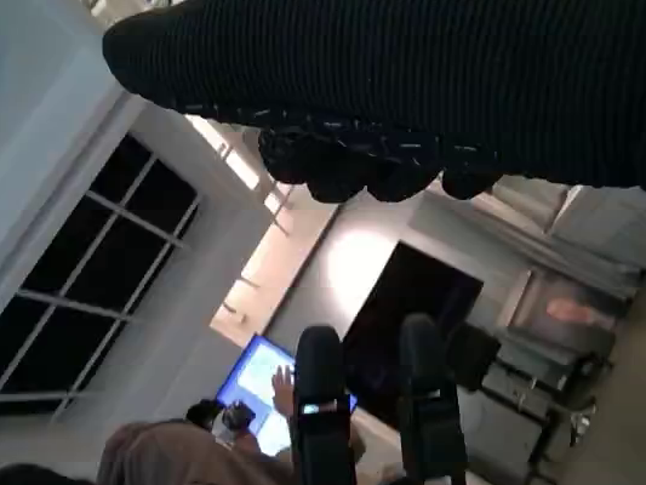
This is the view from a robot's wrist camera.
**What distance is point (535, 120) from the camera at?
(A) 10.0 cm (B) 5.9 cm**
B

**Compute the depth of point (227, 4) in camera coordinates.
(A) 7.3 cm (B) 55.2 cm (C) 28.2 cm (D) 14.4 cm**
A

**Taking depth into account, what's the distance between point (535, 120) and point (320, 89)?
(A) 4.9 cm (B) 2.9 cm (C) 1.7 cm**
B

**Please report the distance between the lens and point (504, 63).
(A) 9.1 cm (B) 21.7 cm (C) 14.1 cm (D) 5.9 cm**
D

